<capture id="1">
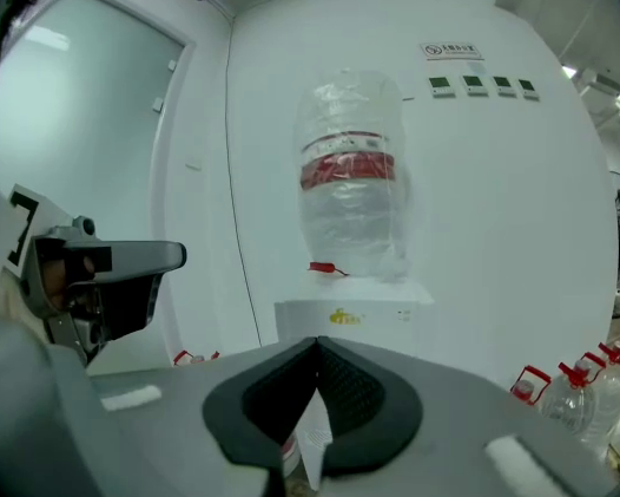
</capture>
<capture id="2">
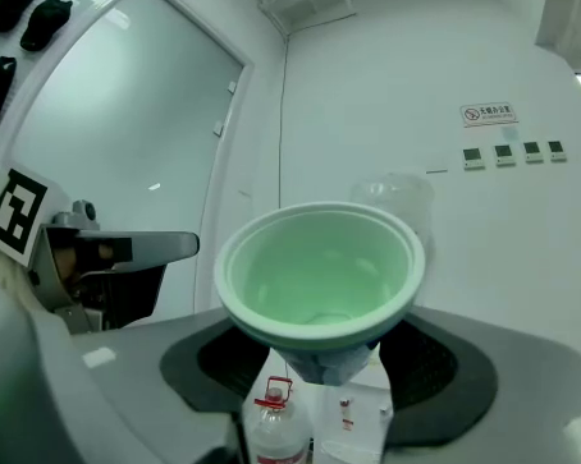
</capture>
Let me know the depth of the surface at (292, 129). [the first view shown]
About 644 millimetres.

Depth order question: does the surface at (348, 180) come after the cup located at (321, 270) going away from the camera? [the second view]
Yes.

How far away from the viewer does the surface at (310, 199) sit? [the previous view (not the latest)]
About 378 millimetres.

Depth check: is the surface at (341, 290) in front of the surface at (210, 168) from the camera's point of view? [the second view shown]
Yes.

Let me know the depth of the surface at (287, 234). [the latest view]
About 99 millimetres.

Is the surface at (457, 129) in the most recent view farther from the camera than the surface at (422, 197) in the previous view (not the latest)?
Yes.

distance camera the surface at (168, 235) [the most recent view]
About 167 millimetres.

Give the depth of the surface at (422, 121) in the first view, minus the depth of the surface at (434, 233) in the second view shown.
-151 millimetres.

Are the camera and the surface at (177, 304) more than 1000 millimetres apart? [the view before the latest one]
No.

